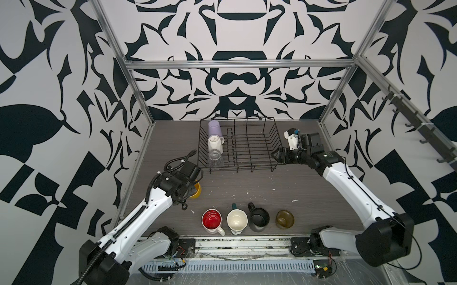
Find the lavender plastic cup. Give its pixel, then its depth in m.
(214, 126), 0.996 m
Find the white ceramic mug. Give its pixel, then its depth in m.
(214, 141), 0.951 m
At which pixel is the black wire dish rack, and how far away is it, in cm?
(249, 144), 108.0 cm
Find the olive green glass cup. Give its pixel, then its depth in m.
(285, 218), 0.822 m
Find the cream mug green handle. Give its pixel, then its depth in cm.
(237, 220), 81.0 cm
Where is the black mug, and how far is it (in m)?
(260, 217), 0.830 m
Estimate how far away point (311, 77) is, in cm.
103.9
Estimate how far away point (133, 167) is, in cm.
106.9
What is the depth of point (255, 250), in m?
0.750
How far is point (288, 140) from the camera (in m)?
0.747
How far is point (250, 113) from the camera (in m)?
1.240
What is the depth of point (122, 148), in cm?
96.5
